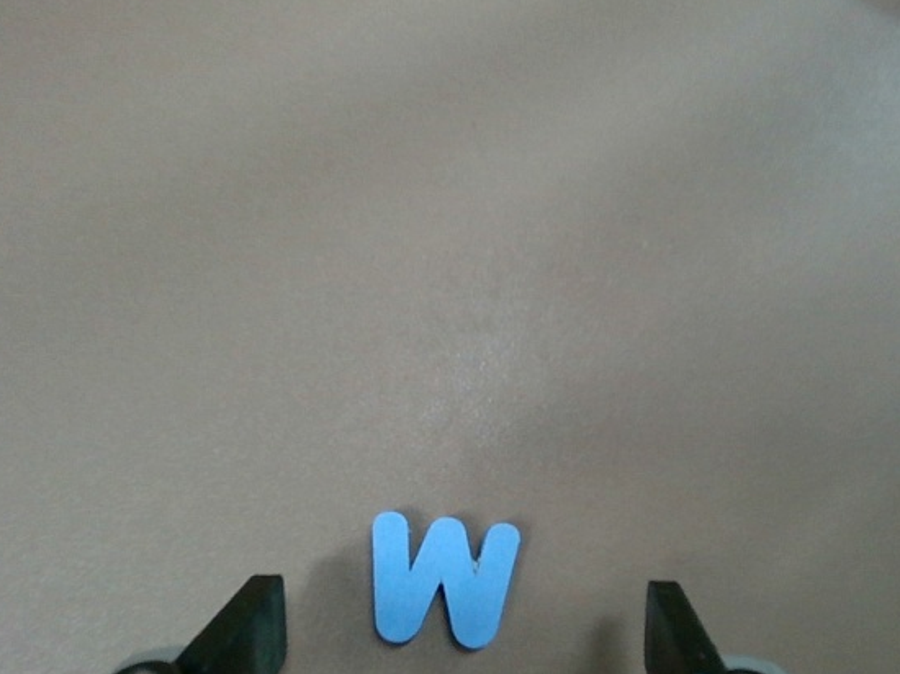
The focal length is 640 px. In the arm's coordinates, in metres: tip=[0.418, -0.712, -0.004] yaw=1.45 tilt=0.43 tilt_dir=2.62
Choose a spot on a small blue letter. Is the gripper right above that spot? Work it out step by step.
Small blue letter: at (444, 578)
Spot straight below the gripper: (466, 613)
Offset right in the picture ≈ -0.007 m
Offset up in the picture ≈ 0.009 m
Picture right, in the arm's axes = (cos(yaw), sin(yaw)) = (cos(1.45), sin(1.45)) = (0.121, 0.993)
Picture up, in the arm's axes = (-sin(yaw), cos(yaw)) = (-0.993, 0.121)
Move = offset right · picture right + offset up · picture up = -0.007 · (0.121, 0.993) + 0.009 · (-0.993, 0.121) = (-0.010, -0.006) m
Goal = tip + move = (0.418, -0.712) + (-0.010, -0.006) = (0.408, -0.718) m
Distance to move = √((-0.010)² + (-0.006)²) = 0.012 m
Lined up (within 0.02 m)? 0.012 < 0.02, so yes
